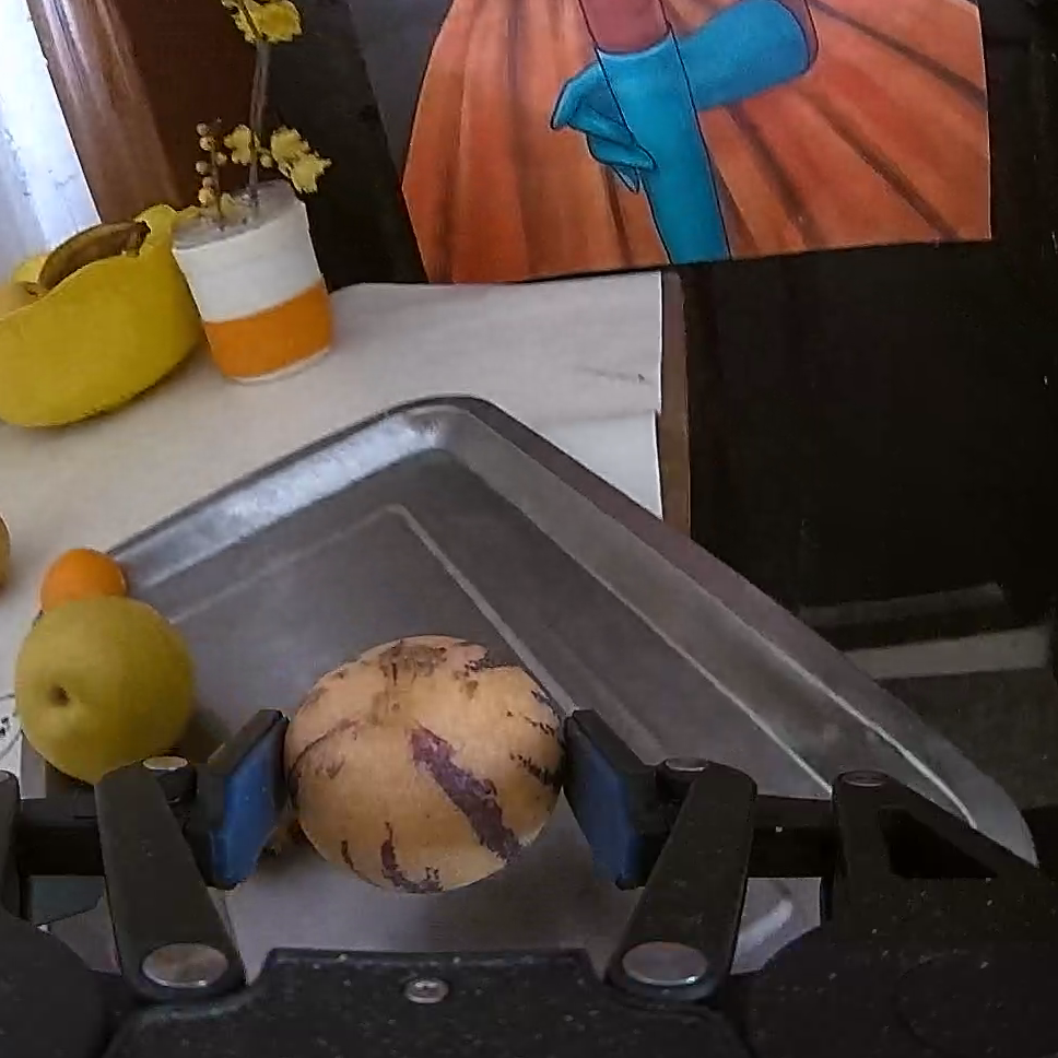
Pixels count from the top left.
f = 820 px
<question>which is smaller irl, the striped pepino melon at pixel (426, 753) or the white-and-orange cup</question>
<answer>the striped pepino melon</answer>
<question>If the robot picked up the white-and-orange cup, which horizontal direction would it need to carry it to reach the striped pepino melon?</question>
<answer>right</answer>
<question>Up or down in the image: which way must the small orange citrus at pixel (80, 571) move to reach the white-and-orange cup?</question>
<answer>up</answer>
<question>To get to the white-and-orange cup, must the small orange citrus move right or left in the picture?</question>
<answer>right</answer>
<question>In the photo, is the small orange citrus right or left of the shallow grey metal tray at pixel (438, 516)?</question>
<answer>left</answer>
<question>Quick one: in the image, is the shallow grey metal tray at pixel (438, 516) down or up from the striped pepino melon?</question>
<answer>up</answer>
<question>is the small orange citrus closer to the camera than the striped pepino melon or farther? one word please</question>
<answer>farther</answer>
